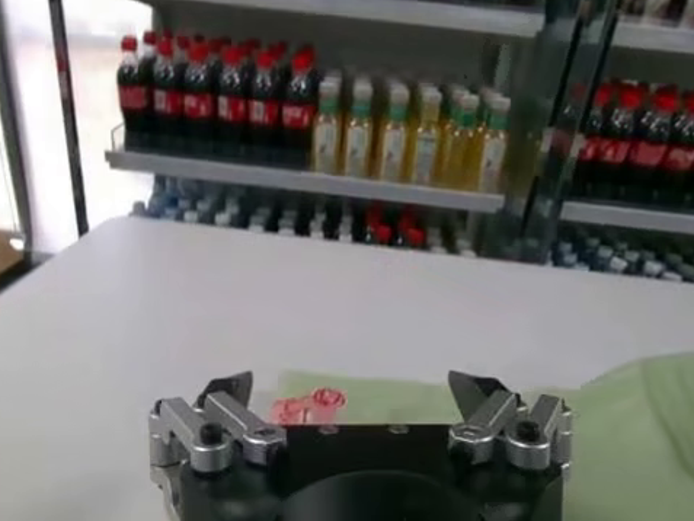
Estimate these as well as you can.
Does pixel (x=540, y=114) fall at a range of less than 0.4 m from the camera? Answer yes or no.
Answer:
No
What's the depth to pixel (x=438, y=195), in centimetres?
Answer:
Approximately 105.5 cm
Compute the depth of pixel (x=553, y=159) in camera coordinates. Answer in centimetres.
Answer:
Approximately 93.4 cm
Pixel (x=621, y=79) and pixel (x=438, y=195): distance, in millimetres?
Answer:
Approximately 641 mm
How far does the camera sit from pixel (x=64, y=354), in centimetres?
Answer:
Approximately 33.5 cm
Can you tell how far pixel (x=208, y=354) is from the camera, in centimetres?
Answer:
Approximately 35.6 cm
